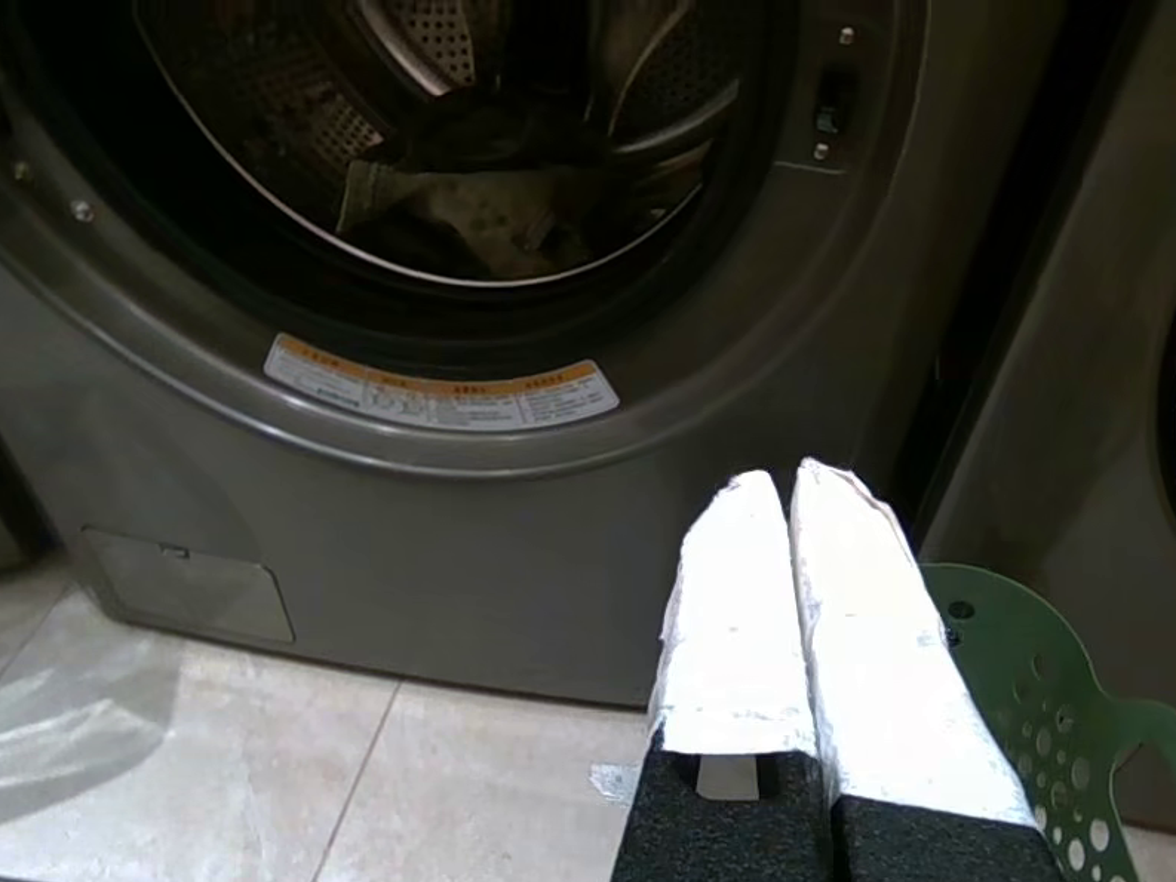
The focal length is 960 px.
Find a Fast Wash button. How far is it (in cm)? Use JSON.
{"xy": [567, 395], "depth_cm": 66.3}
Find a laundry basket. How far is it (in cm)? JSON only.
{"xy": [1068, 731], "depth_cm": 62.3}
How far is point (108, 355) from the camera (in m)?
0.635
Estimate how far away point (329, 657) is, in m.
0.874
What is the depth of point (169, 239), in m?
0.620
